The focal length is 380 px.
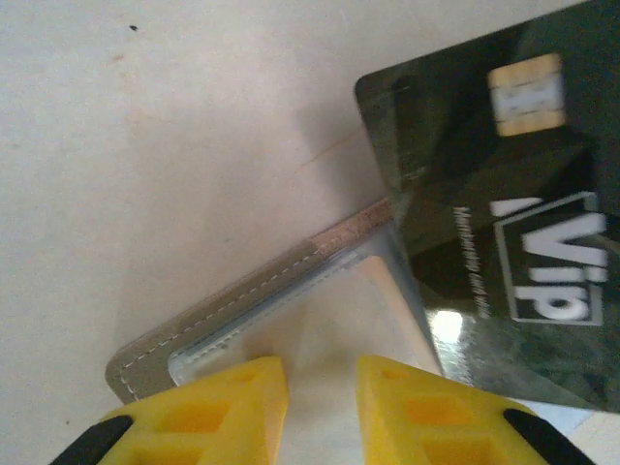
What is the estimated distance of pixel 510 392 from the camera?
9.1 cm

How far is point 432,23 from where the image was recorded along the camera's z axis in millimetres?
95

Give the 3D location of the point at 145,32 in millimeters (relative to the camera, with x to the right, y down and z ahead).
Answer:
(-34, -42, 79)

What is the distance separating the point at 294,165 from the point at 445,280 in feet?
0.144

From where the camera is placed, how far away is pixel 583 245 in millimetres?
66

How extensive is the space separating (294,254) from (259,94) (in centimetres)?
3.9

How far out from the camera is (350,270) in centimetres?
9.8

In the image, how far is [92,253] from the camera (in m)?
0.084

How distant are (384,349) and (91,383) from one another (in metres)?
0.073

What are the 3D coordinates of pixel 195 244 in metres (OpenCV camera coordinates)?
(-0.027, 0.003, 0.090)

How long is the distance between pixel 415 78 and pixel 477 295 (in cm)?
4.7

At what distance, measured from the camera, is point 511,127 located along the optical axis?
0.062 m

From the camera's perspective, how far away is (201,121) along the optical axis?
8.5cm

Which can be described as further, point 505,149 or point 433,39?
point 433,39

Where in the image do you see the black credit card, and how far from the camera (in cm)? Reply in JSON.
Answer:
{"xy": [489, 242], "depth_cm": 7.5}

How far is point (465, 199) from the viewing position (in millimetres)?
73

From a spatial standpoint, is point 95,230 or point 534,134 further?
point 95,230
